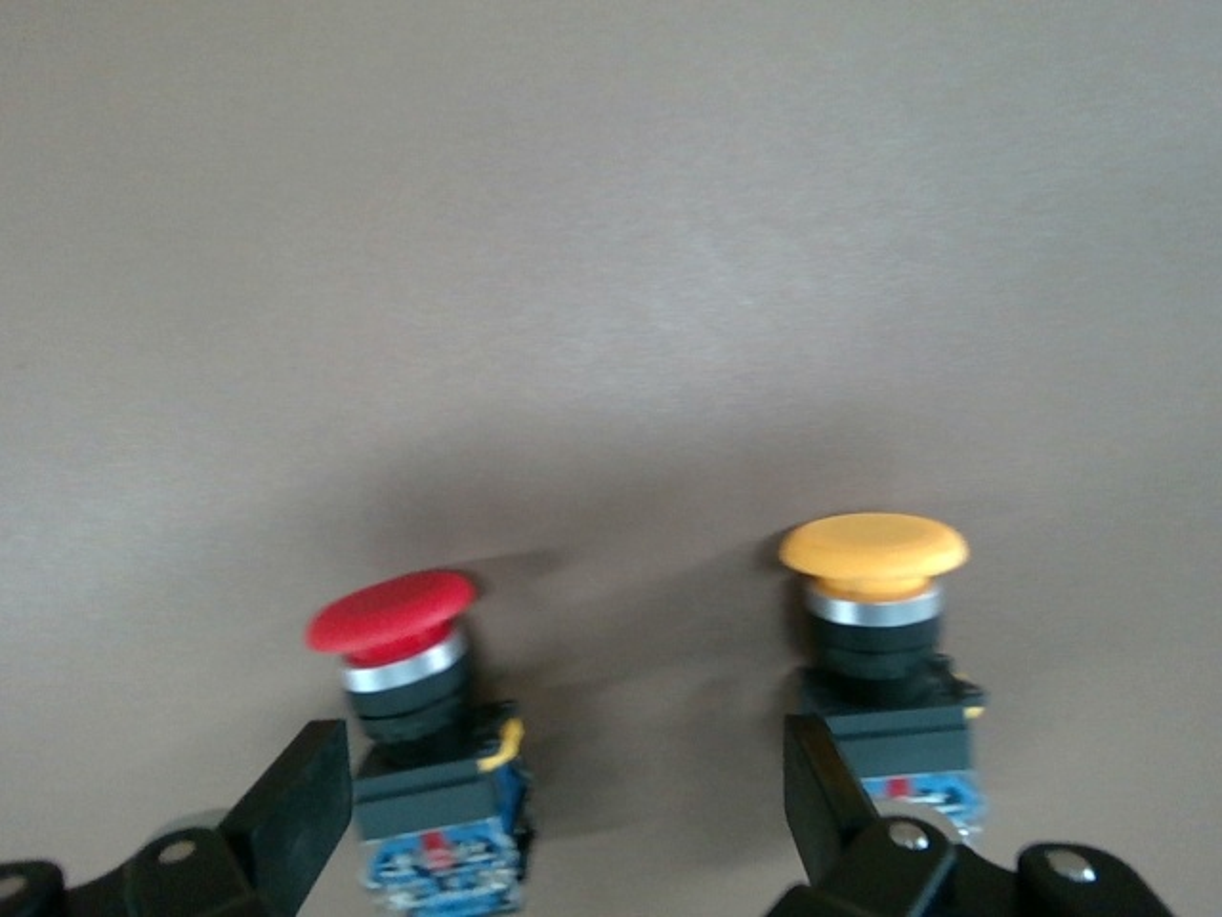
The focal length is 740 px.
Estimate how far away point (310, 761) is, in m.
0.13
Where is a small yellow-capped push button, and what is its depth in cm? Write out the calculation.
Pixel: (860, 554)
Opposite edges: (781, 556), (967, 556)
Apparent span = 967 - 781 = 186 px
Real span ≈ 3.9 cm
Distance = focal length × real span / apparent span = 740 × 3.9 / 186 = 15.5 cm
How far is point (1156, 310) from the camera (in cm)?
17.8
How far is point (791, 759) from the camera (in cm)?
14.2
